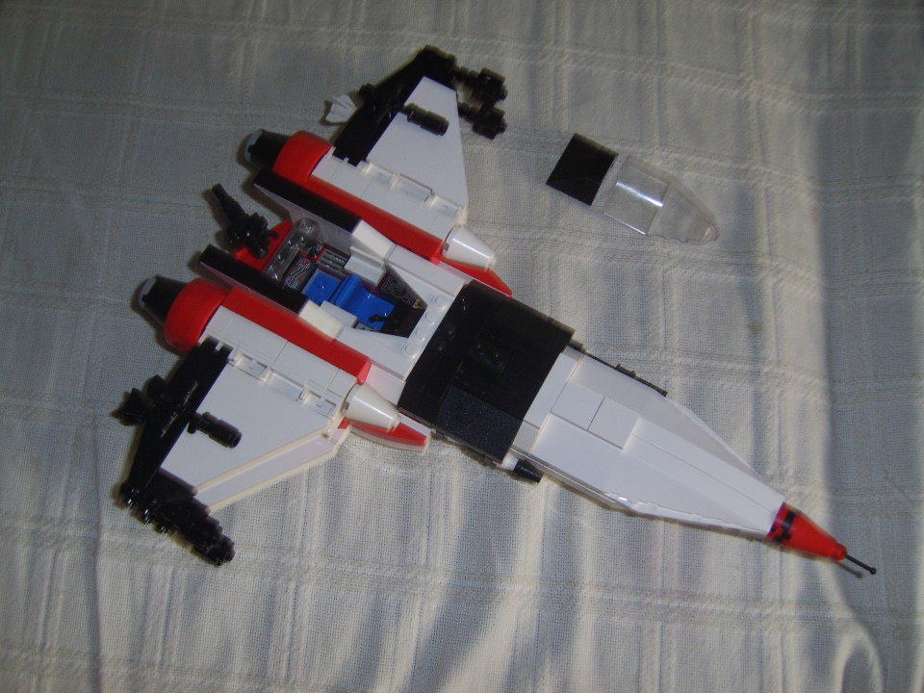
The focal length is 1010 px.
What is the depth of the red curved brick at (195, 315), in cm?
42.0
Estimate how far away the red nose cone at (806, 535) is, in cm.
39.7
